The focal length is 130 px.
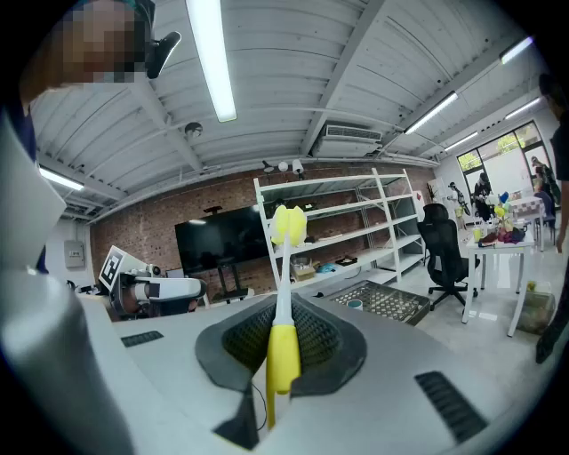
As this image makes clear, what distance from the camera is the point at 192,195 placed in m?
2.069

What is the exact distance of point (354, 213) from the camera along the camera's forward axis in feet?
8.271

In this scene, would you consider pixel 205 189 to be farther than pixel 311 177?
No

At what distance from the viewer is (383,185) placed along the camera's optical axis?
104.29 inches

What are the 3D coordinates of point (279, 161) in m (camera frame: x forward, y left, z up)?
(2.283, 0.104, 1.231)

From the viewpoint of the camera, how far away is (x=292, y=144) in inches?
91.41

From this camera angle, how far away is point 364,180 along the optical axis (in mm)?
2133

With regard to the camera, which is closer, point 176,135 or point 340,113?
point 176,135

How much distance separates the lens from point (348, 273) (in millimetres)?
2306

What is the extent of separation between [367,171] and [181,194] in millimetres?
3869

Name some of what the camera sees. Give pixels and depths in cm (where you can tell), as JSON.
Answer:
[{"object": "dark screen", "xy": [219, 237], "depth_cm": 165.4}, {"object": "brick wall", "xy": [133, 224]}, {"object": "ribbed white ceiling", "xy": [356, 63]}]

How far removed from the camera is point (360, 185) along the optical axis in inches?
93.89

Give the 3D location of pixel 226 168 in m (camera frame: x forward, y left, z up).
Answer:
(2.089, 1.013, 1.045)

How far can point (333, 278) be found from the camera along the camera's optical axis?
88.83 inches

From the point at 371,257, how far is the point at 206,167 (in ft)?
10.076

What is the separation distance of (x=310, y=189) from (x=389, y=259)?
2.334 meters

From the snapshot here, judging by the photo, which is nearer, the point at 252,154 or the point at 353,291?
the point at 353,291

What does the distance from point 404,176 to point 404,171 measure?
0.470 feet
